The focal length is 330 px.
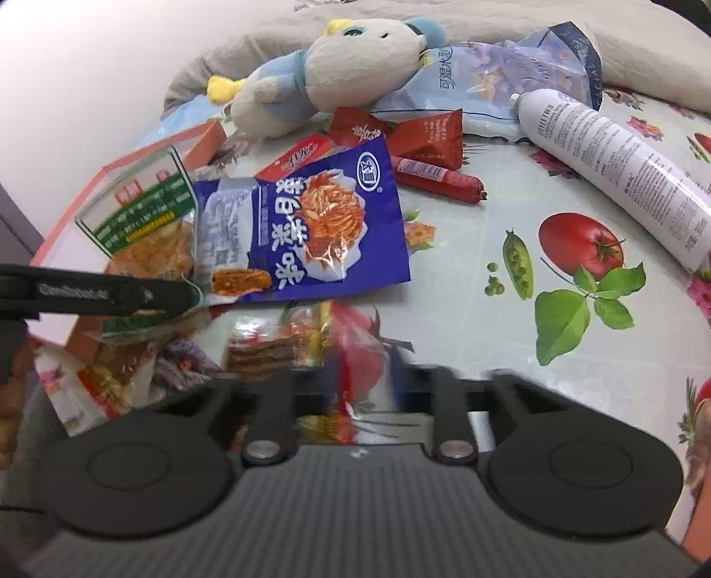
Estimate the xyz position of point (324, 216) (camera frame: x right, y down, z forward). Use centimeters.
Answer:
(-2.5, -3.7, 21.8)

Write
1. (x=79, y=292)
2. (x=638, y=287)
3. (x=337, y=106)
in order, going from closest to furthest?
(x=79, y=292), (x=638, y=287), (x=337, y=106)

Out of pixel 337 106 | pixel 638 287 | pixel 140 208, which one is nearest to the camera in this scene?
pixel 638 287

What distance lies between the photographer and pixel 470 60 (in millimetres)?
276

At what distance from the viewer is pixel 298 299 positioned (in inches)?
8.09

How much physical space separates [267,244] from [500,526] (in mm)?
204

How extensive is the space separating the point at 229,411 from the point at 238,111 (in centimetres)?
34.3

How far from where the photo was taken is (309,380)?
3.59 inches

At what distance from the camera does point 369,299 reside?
0.646ft

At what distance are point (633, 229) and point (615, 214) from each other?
0.066 ft

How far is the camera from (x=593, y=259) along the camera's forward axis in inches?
7.15

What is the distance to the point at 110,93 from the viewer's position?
0.730m

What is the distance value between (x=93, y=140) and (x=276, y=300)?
42.02 inches

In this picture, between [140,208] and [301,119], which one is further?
[301,119]

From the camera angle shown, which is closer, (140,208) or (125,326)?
(125,326)

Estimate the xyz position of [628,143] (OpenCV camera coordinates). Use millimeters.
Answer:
(196, -96, 169)

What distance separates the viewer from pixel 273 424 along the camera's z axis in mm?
63

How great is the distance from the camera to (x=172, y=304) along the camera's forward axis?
0.555 ft

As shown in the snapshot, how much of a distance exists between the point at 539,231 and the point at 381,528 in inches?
8.61

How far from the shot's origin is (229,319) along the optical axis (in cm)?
20.8

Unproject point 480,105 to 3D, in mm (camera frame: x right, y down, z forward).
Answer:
(117, -166, 283)

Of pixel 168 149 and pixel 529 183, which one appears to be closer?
pixel 168 149

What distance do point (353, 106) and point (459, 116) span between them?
108 millimetres
